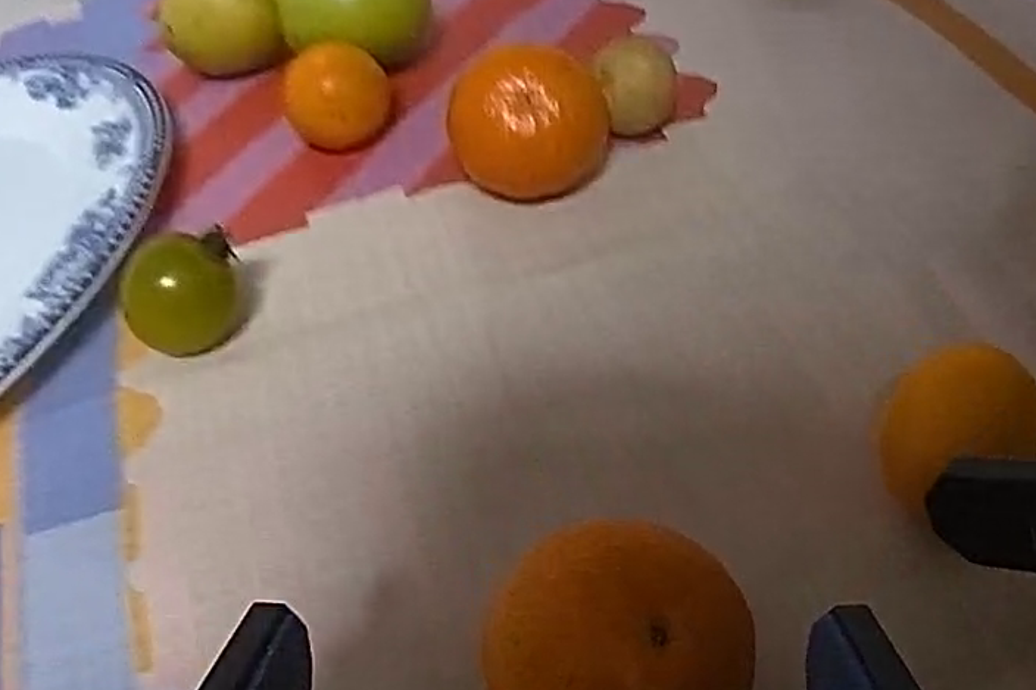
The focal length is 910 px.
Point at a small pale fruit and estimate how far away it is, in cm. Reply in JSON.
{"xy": [637, 66], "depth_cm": 23.4}
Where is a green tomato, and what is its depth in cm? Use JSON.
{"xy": [180, 286], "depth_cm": 19.1}
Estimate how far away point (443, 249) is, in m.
0.225
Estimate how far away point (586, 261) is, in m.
0.219
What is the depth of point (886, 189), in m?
0.234
